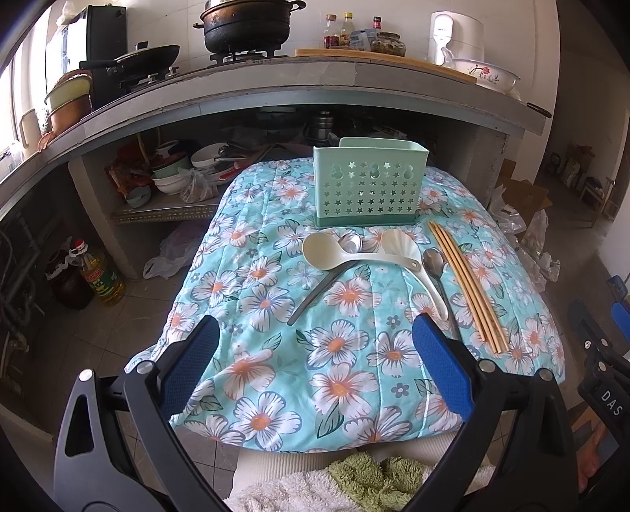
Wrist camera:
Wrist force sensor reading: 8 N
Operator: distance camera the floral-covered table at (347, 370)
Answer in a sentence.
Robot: Measured from the camera, the floral-covered table at (347, 370) is 0.234 m away.
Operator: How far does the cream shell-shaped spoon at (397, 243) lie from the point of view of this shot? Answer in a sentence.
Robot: By my estimate, the cream shell-shaped spoon at (397, 243) is 0.377 m from the camera.
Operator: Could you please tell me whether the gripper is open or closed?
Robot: The gripper is open.
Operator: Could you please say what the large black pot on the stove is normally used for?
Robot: It is normally used for cooking food.
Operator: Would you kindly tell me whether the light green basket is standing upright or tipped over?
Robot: Standing upright
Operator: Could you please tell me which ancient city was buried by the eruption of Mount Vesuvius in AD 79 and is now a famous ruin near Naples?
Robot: Pompeii was buried by that eruption.
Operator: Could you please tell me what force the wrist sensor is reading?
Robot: The wrist force sensor reads 8 N.
